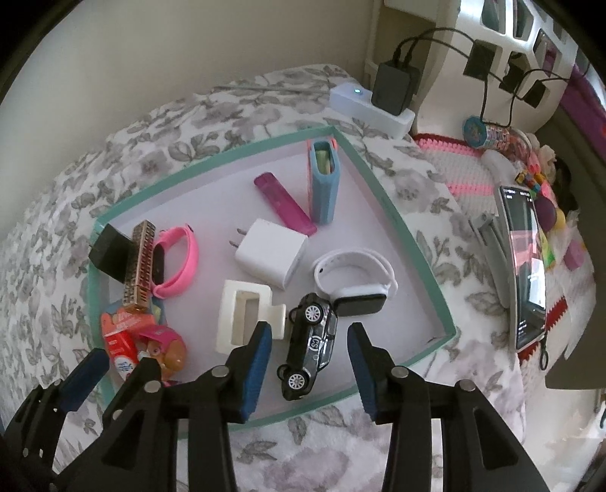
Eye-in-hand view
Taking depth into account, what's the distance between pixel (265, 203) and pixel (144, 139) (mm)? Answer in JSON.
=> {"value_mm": 275}
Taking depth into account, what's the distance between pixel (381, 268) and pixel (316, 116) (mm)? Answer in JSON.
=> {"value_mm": 233}
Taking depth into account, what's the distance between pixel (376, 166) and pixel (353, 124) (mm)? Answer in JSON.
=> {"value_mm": 84}
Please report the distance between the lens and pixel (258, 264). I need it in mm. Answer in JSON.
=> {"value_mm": 164}
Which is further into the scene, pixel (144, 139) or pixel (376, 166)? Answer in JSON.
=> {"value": "pixel (144, 139)"}
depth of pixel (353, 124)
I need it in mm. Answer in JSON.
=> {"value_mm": 262}
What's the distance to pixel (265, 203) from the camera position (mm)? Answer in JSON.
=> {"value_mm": 213}
